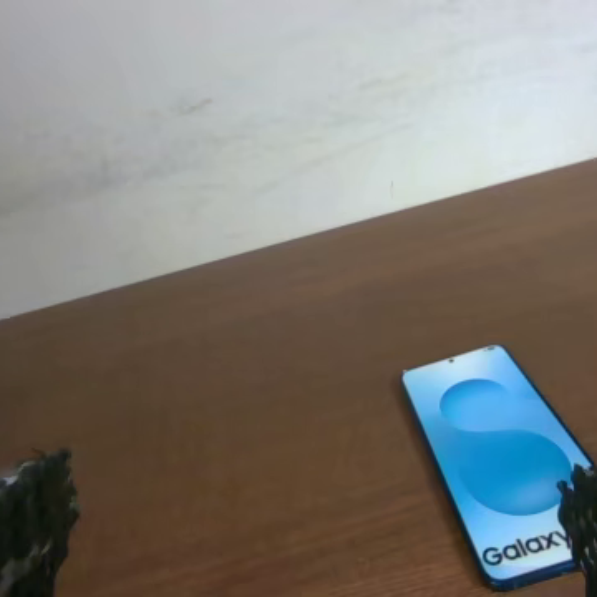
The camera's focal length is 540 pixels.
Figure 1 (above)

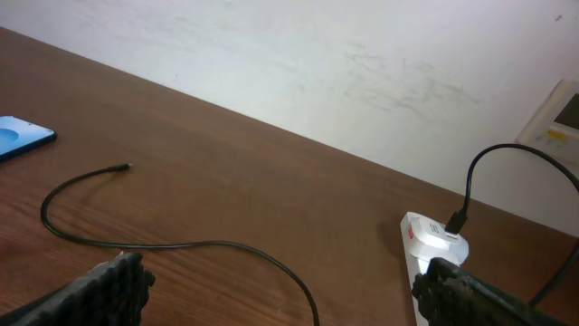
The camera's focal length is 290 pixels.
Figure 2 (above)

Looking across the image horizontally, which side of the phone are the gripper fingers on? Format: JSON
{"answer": "right"}

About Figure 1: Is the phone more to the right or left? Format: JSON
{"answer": "right"}

